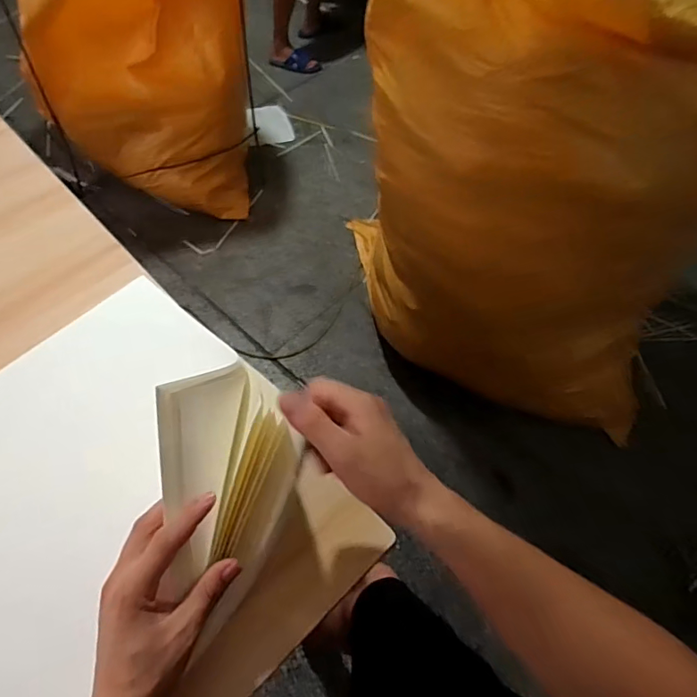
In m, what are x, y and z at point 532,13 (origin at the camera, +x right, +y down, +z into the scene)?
(0.280, -0.526, 0.786)

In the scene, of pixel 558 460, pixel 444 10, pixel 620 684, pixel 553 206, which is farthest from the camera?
pixel 558 460

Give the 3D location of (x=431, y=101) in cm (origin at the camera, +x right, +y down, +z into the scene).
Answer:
(15.4, -48.6, 96.7)

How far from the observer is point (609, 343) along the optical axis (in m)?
1.374

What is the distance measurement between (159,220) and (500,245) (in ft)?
4.415

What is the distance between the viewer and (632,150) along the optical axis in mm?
924

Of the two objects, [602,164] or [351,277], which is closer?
[602,164]

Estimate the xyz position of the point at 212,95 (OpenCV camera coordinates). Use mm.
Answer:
(-466, -866, 1581)

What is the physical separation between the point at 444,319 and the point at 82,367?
3.198 feet

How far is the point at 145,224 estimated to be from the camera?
186.1 centimetres

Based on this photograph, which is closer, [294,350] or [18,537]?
[18,537]

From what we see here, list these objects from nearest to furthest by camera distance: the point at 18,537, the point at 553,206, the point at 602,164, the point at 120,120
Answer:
the point at 18,537, the point at 602,164, the point at 553,206, the point at 120,120

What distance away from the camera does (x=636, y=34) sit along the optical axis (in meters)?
0.774

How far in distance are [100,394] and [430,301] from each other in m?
0.917

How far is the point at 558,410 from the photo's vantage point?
4.976ft

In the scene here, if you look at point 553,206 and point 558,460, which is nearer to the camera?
point 553,206

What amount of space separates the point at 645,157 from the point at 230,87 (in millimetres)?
1249

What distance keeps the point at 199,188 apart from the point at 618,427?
145.7cm

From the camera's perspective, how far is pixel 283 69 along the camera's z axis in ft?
7.893

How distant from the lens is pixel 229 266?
165.7cm

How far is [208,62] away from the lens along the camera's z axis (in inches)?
60.32

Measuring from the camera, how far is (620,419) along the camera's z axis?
4.860 feet

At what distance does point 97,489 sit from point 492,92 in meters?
0.881
